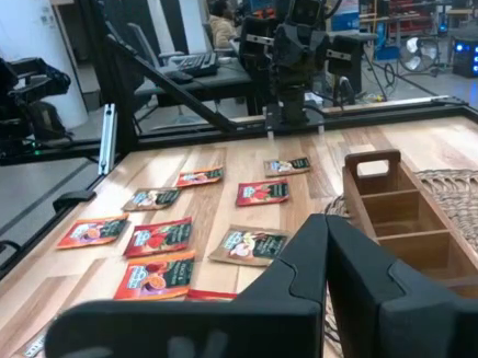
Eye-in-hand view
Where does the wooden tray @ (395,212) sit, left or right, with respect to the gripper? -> Right.
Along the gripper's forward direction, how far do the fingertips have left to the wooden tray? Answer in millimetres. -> Around 242 mm.
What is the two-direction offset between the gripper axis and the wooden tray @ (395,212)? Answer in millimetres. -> 101 mm to the right / 125 mm down.
